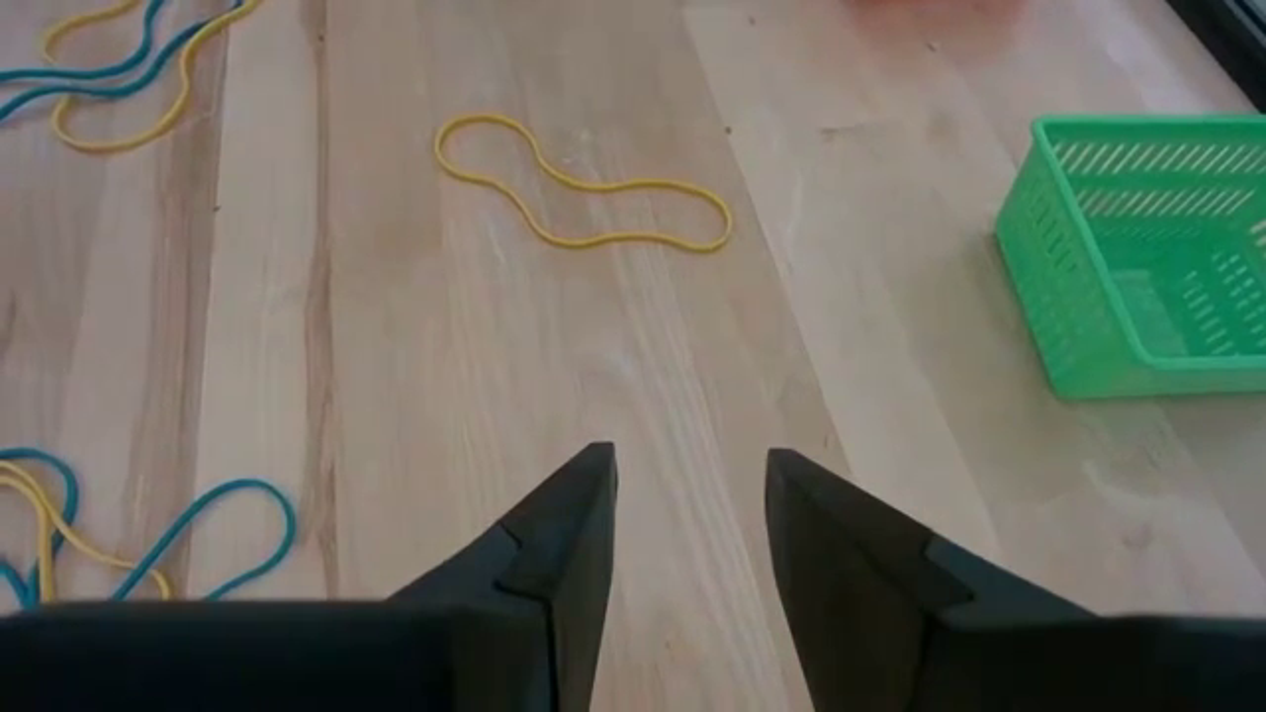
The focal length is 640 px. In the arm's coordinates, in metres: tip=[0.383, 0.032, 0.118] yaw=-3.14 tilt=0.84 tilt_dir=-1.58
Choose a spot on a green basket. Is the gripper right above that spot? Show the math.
Green basket: pixel (1132, 220)
Spot straight below the gripper: (662, 582)
Offset right in the picture ~ 0.223 m
Offset up in the picture ~ 0.164 m
Picture right, in the arm's axes = (cos(yaw), sin(yaw)) = (cos(-3.14), sin(-3.14)) = (-1.000, -0.002)
Picture up, in the arm's axes = (-sin(yaw), cos(yaw)) = (0.002, -1.000)
Move = offset right * picture right + offset up * picture up = 0.223 * (-1.000, -0.002) + 0.164 * (0.002, -1.000) = (-0.223, -0.164) m
Goal = tip + move = (0.383, 0.032) + (-0.223, -0.164) = (0.160, -0.132) m
Distance to move = sqrt((-0.223)**2 + (-0.164)**2) = 0.277 m
Lined up (within 0.02 m)? 0.277 >= 0.02, so no
